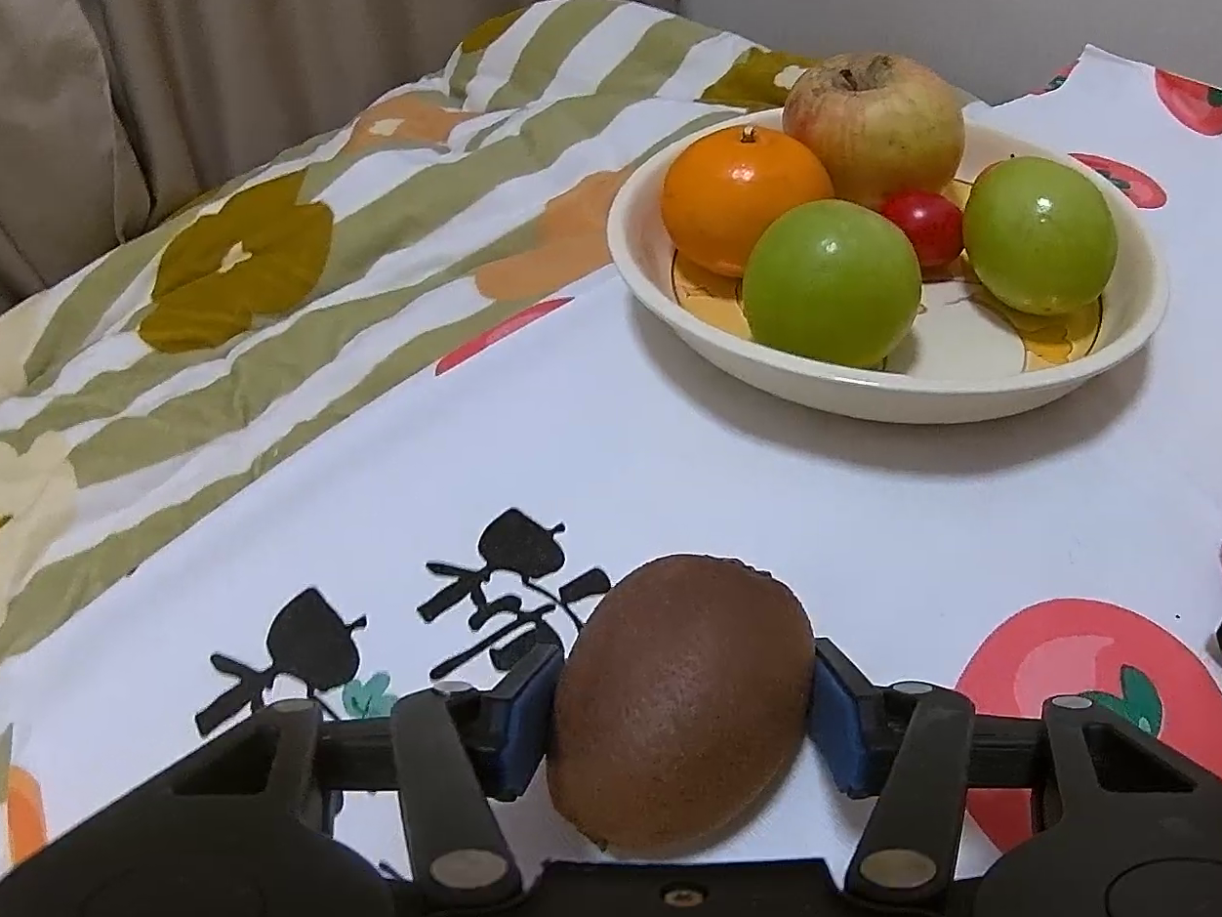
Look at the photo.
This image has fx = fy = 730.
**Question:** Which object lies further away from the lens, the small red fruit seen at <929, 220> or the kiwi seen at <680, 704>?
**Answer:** small red fruit

